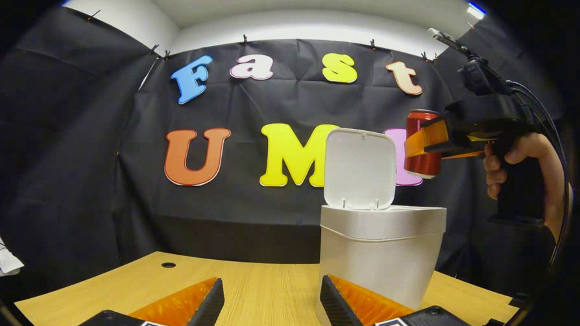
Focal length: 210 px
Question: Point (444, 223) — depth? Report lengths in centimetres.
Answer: Somewhere near 22.9 centimetres.

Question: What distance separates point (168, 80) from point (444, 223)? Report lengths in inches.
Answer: Estimated: 47.4 inches.

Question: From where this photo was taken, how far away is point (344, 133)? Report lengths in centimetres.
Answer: About 41.4 centimetres.

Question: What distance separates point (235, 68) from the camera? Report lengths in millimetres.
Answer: Around 889 millimetres.

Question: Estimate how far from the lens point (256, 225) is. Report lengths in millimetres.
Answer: Maybe 676 millimetres.

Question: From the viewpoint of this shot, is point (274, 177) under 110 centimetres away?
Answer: yes

